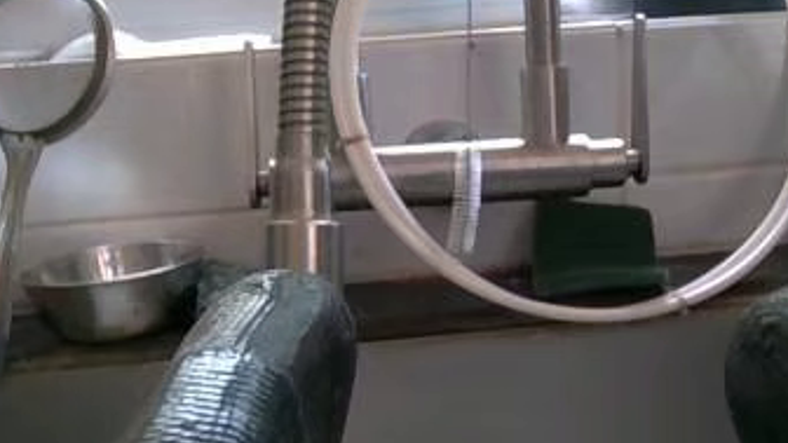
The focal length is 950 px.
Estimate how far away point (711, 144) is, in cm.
50.1
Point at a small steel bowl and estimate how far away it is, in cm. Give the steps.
Pixel: (118, 287)
Edges: (32, 298), (198, 287)
Size in the image = √((198 - 32)² + (298 - 287)²) = 166 px
Actual size ≈ 7.3 cm
Depth = focal length × actual size / size in the image = 950 × 7.3 / 166 = 41.8 cm
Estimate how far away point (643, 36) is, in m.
0.450
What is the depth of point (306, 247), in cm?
26.5
